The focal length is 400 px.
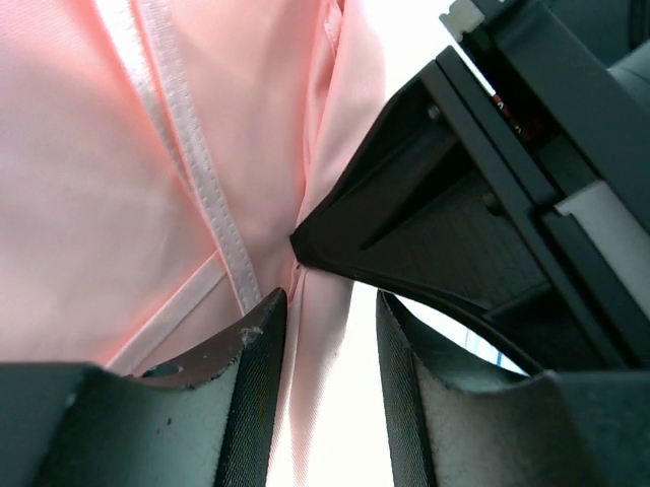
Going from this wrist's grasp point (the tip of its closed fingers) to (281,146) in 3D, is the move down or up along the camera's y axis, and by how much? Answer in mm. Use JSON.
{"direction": "up", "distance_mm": 55}

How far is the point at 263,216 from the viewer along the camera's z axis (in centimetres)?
14.3

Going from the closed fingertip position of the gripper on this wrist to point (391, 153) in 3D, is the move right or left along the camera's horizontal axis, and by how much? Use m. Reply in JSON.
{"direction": "right", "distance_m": 0.020}

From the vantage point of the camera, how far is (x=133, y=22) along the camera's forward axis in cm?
10.6

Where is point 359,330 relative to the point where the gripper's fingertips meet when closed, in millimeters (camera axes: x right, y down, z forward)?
(15, 22, 42)

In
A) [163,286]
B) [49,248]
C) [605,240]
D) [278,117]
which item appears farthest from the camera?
[278,117]

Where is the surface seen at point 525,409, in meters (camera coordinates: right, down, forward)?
(0.019, 0.016, 0.039)

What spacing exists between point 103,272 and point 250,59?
0.272ft

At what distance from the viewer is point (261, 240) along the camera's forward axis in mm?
144

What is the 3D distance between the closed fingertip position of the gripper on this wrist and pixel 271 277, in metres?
0.02

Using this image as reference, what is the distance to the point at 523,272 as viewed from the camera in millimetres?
85

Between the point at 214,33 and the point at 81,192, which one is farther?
the point at 214,33

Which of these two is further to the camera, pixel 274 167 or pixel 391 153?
pixel 274 167

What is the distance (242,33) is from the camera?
5.15 inches

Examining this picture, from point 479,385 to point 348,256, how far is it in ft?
0.22

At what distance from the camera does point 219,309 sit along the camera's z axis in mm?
135

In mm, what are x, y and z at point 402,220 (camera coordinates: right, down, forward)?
(21, -7, 115)

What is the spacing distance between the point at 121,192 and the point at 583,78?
0.363ft

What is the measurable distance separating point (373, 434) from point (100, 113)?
0.625 ft

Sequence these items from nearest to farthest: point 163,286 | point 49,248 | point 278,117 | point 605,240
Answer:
point 605,240
point 49,248
point 163,286
point 278,117

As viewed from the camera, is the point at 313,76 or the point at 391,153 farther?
the point at 313,76

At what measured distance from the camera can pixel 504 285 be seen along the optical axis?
0.288 ft

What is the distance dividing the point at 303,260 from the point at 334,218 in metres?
0.02

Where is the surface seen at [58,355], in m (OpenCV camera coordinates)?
(-0.070, 0.028, 0.101)

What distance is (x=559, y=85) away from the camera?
7.3 centimetres

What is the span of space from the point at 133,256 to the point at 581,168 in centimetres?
11.2

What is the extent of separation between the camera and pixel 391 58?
0.19 meters
